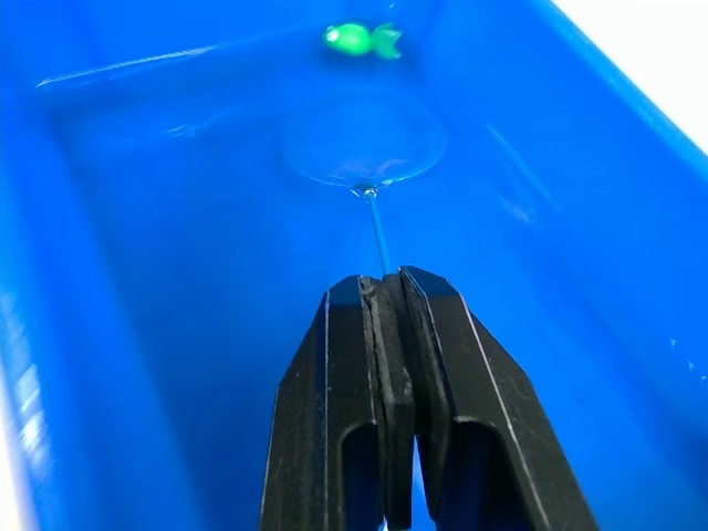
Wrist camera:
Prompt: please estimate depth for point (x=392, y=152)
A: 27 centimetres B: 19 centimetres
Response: B

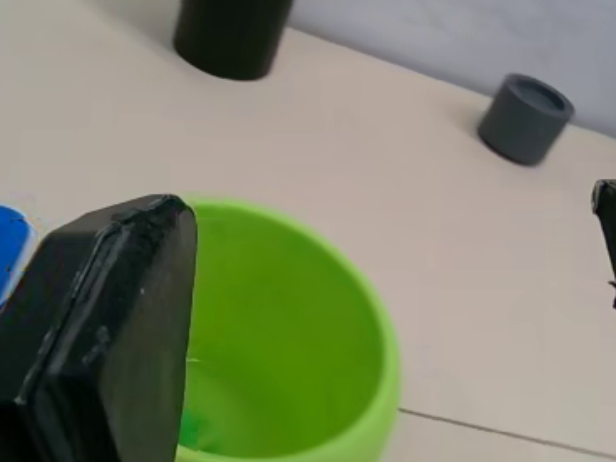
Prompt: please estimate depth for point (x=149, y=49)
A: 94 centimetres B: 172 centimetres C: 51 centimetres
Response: C

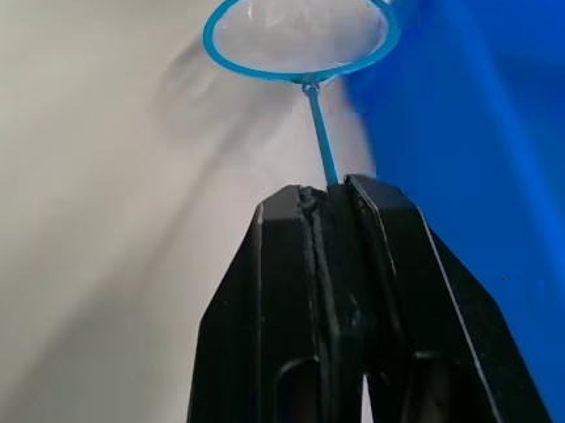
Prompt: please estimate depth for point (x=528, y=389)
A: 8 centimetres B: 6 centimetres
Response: B

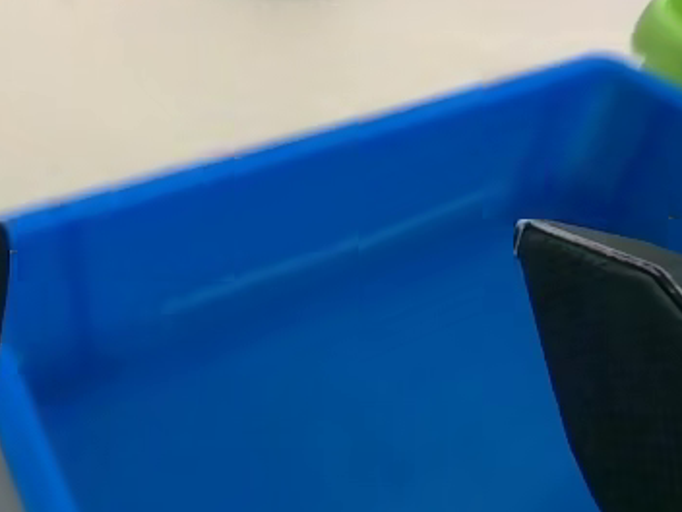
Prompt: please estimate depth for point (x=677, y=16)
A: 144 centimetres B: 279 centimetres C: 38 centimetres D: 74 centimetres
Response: C

